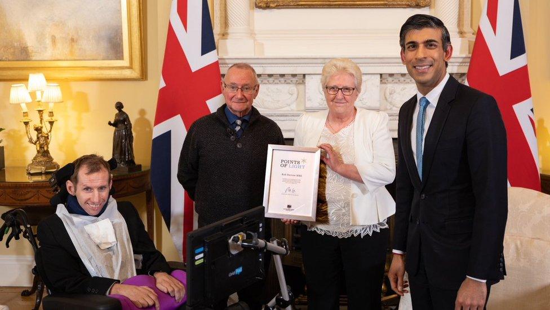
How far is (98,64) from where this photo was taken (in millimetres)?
4105

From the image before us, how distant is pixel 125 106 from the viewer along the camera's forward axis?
4.20 m

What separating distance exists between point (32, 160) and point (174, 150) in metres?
1.10

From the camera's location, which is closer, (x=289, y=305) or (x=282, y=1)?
(x=289, y=305)

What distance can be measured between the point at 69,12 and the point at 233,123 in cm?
217

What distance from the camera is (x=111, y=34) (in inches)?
161

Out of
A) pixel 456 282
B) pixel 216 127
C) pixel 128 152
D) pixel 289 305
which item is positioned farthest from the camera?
pixel 128 152

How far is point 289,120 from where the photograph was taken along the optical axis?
3.89 metres

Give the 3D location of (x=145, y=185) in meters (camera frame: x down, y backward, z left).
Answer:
(0.23, -3.96, 0.97)

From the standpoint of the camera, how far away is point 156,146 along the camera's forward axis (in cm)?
366

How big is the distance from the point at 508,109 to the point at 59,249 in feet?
9.70

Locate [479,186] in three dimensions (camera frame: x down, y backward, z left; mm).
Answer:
(89, -1526, -588)

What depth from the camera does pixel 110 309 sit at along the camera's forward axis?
200 centimetres

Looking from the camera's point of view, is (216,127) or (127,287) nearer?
(127,287)

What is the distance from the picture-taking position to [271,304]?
2.06 metres

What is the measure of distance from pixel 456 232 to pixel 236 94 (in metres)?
1.35

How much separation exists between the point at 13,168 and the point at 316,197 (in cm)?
287

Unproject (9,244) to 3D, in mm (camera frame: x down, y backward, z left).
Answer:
(717, -4254, 2122)

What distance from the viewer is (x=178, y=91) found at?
145 inches

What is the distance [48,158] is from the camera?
12.8 feet

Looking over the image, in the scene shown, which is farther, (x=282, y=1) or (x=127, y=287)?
(x=282, y=1)

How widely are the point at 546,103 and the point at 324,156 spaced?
2519 mm

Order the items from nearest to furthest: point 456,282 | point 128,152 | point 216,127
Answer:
1. point 456,282
2. point 216,127
3. point 128,152
